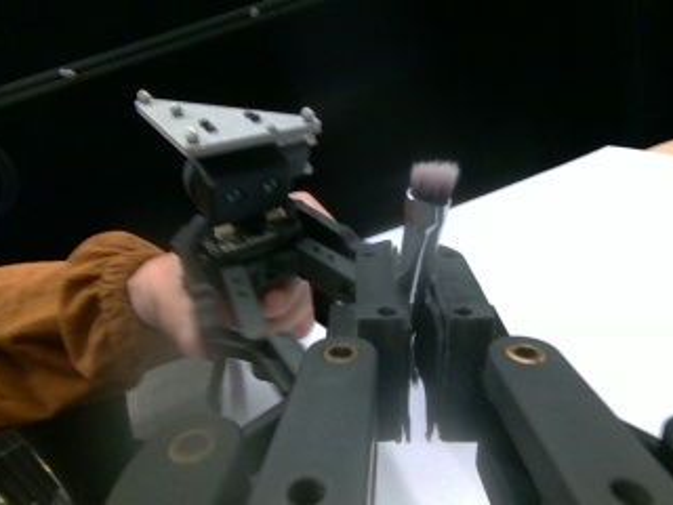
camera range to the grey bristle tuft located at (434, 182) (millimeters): 78
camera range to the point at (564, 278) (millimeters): 343
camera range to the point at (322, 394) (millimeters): 63
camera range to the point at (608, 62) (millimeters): 1137
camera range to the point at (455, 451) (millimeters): 243
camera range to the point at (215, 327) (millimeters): 196
